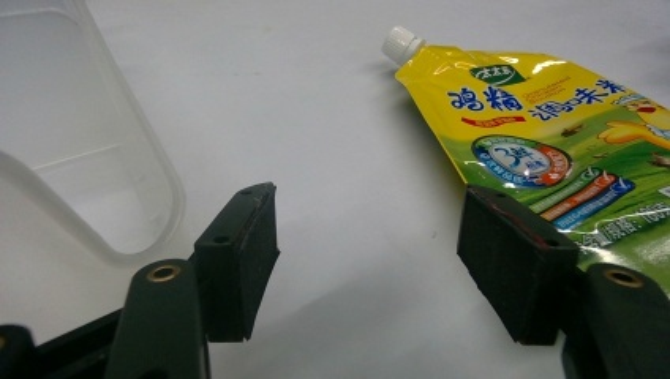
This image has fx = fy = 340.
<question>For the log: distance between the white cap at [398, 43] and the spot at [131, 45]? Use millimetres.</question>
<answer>Looks like 188 millimetres.</answer>
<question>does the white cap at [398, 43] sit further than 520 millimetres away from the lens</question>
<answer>No</answer>
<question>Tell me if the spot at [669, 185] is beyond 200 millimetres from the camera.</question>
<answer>No</answer>
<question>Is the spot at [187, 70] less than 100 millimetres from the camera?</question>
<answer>No</answer>
